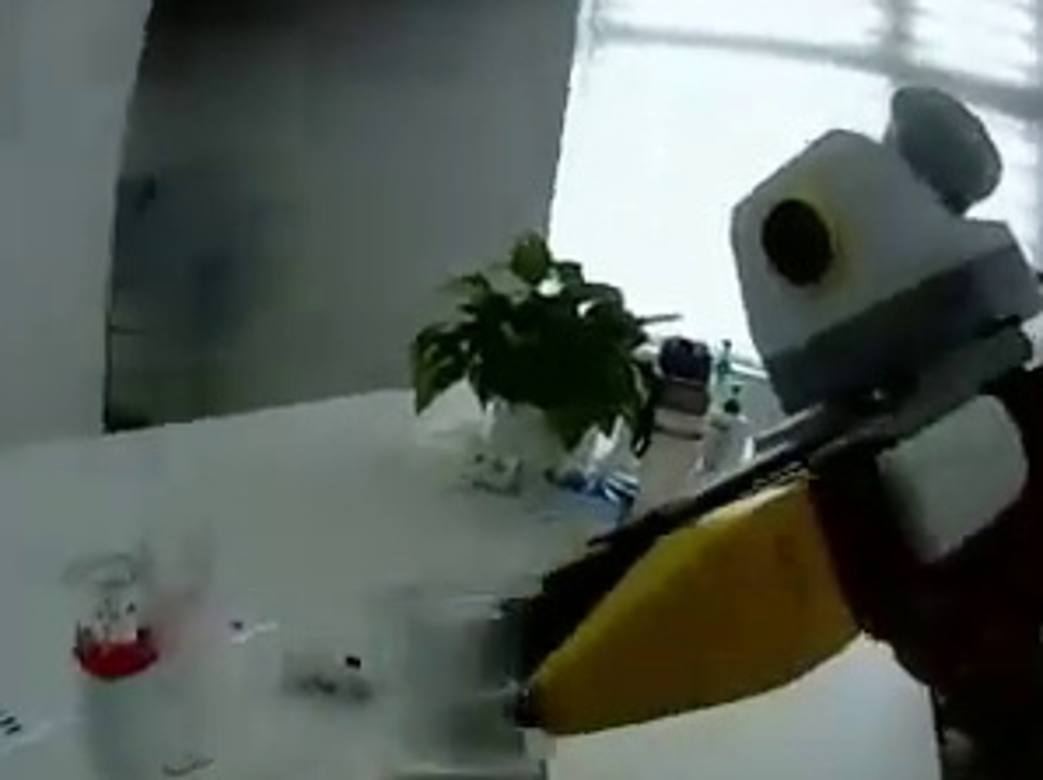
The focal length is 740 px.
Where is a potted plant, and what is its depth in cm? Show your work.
Position in the image: (544, 337)
Opposite edges: (490, 435), (597, 284)
Apparent size = sqrt((597 - 490)^2 + (435 - 284)^2) = 185 px
True size: about 28.1 cm
Distance = focal length * true size / apparent size = 740 * 28.1 / 185 = 112.4 cm
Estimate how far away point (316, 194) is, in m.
2.870
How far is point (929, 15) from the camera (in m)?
1.735
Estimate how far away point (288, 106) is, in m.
2.867
